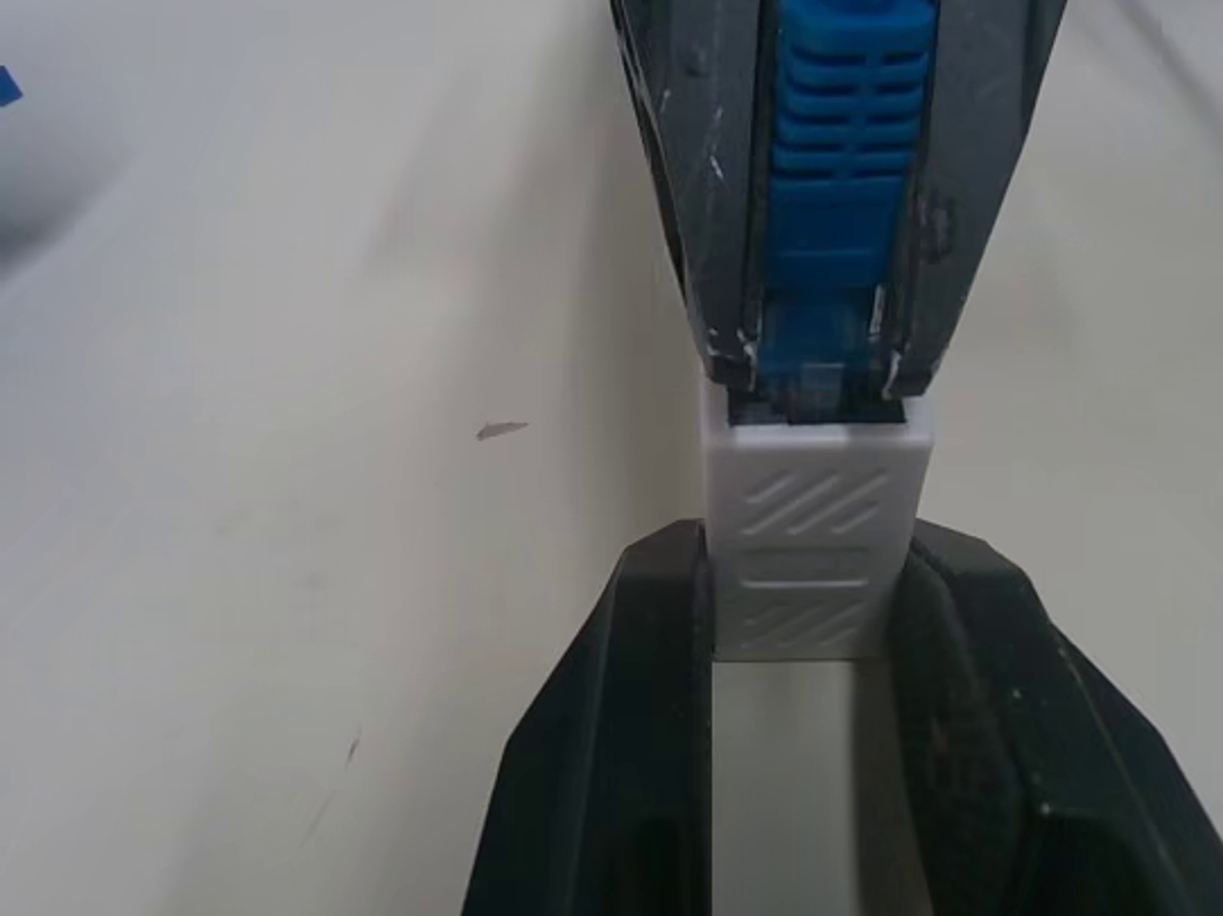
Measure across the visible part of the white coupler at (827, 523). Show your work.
Real size ≈ 1.8 cm
Edge pixels: (706, 523), (912, 523)
Apparent size = 912 − 706 = 206 px
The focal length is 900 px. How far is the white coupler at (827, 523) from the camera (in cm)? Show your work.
Depth = focal length × real size ÷ apparent size = 900 × 1.8 ÷ 206 = 7.9 cm
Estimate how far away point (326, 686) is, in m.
0.112
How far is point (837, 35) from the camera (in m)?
0.061
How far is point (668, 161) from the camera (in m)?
0.065
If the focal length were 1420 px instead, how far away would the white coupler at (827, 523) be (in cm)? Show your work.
Depth = focal length × real size ÷ apparent size = 1420 × 1.8 ÷ 206 = 12.4 cm
